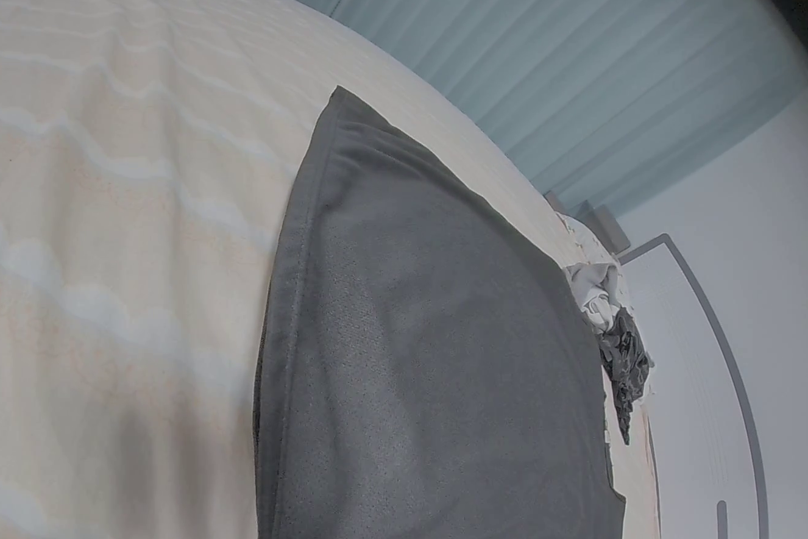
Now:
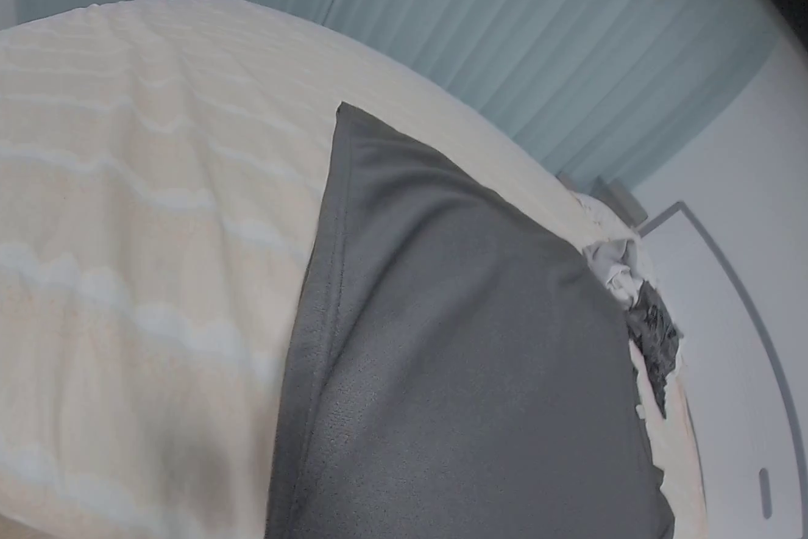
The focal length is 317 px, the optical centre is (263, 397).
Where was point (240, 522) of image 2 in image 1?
out of view
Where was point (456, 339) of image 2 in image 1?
[427, 350]
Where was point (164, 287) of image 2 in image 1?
[99, 266]
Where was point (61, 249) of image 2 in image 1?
out of view
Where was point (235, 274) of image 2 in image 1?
[185, 256]
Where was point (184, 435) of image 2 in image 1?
[103, 441]
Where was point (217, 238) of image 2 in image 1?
[170, 214]
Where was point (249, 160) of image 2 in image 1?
[222, 135]
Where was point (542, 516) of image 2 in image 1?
out of view
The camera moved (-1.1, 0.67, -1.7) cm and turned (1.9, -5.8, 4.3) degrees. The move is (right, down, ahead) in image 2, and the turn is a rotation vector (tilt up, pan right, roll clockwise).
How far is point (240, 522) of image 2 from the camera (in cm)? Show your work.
Same point in image 1: out of view, so can't triangulate
Depth ≈ 12.0 cm
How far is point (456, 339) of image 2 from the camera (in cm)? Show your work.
Same point in image 1: (427, 350)
Lens distortion: too large to triangulate
Depth ≈ 17.4 cm
